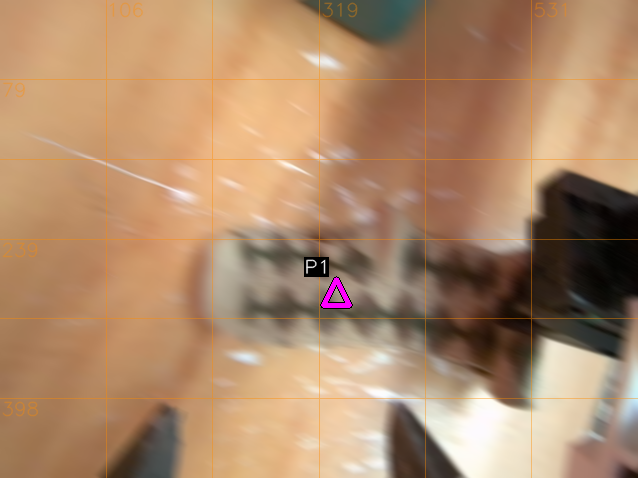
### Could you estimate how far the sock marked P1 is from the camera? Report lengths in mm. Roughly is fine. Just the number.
260

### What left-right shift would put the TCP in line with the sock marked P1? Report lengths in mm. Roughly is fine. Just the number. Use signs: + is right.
+49

